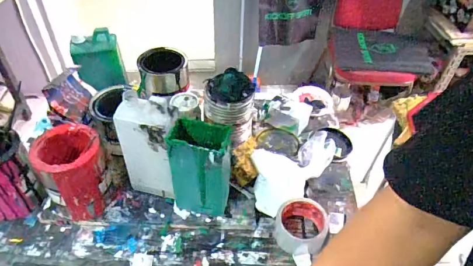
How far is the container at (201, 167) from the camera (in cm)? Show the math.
Edge pixels: (198, 120), (198, 213)
Actual span ≈ 16.5 cm
Span in pixels = 213 - 120 = 93 px
Focal length ≈ 360 px
Depth = focal length × actual span / span in pixels = 360 × 16.5 / 93 = 63.9 cm
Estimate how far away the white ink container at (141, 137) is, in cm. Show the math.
Edge pixels: (152, 95), (148, 193)
Actual span ≈ 17.5 cm
Span in pixels = √((152 - 148)² + (193 - 95)²) = 98 px
Depth = focal length × actual span / span in pixels = 360 × 17.5 / 98 = 64.3 cm
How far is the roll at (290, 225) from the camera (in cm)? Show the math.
Edge pixels: (295, 198), (295, 254)
Actual span ≈ 10.1 cm
Span in pixels = 254 - 198 = 56 px
Depth = focal length × actual span / span in pixels = 360 × 10.1 / 56 = 64.9 cm
